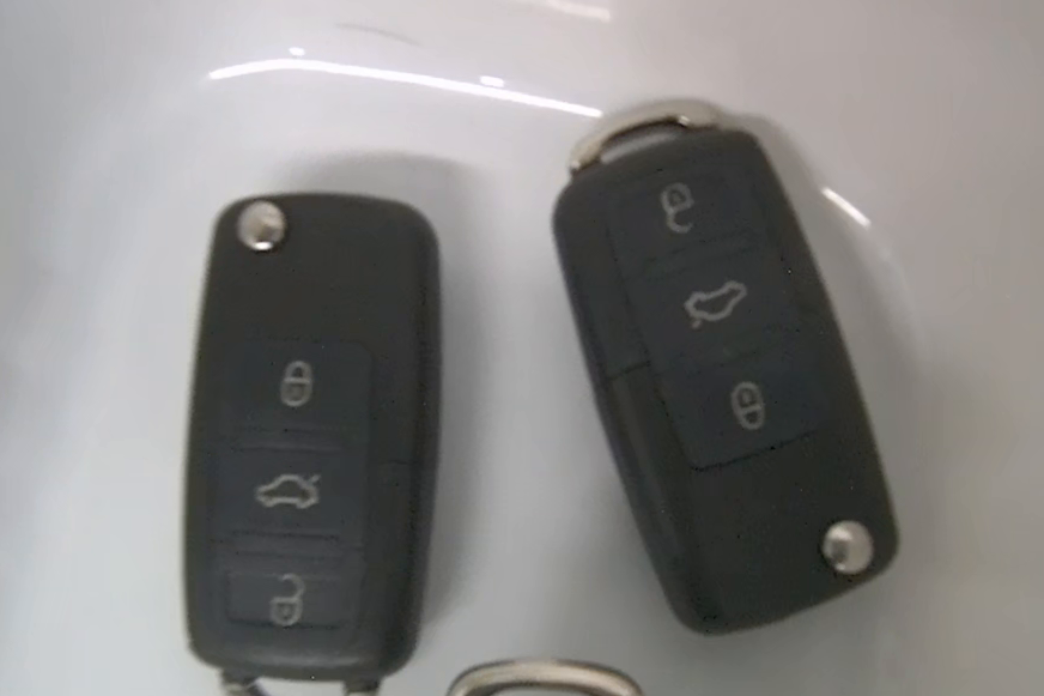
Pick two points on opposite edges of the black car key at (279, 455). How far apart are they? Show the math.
Physical size ≈ 3.3 cm
Endpoints: (188, 448), (433, 467)
Size in pixels = √((433 − 188)² + (467 − 448)²) = 246 px
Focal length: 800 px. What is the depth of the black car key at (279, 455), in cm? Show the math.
Depth = focal length × physical size / size in pixels = 800 × 3.3 / 246 = 10.7 cm
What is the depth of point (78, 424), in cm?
12.2
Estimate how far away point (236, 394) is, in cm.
10.9
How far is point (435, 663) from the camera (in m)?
0.120
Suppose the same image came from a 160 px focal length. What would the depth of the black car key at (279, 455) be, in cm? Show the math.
Depth = focal length × physical size / size in pixels = 160 × 3.3 / 246 = 2.1 cm
